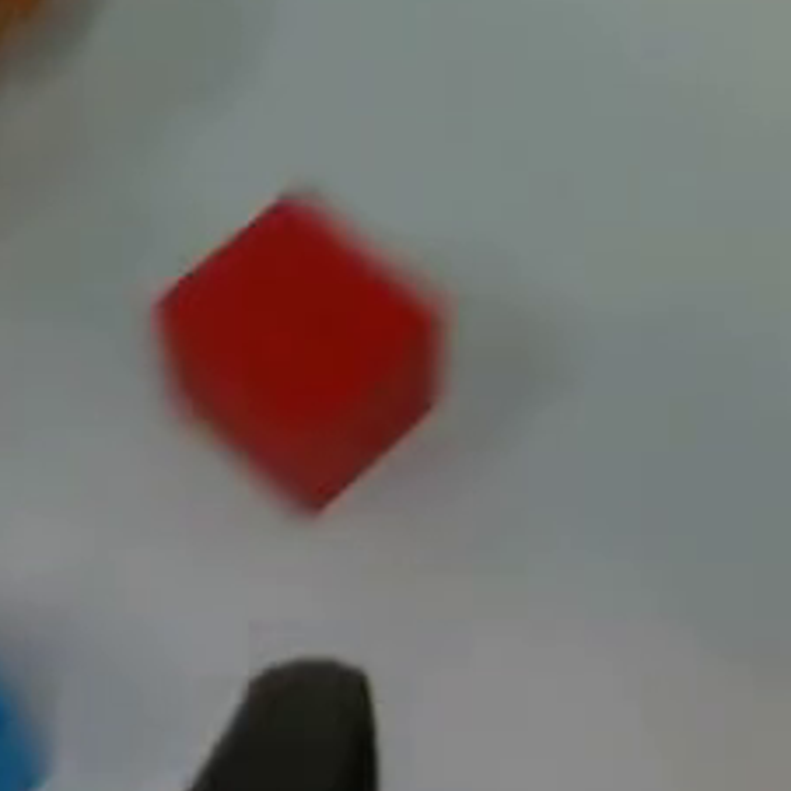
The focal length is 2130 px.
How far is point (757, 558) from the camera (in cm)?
51.0
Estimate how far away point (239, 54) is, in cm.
59.2
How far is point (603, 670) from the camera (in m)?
0.492
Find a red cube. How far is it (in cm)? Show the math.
Position in the image: (306, 348)
Edges: (210, 256), (393, 439)
Size in the image = sqrt((393 - 210)^2 + (439 - 256)^2) = 259 px
Actual size: about 6.2 cm
Depth = focal length * actual size / size in the image = 2130 * 6.2 / 259 = 51.0 cm
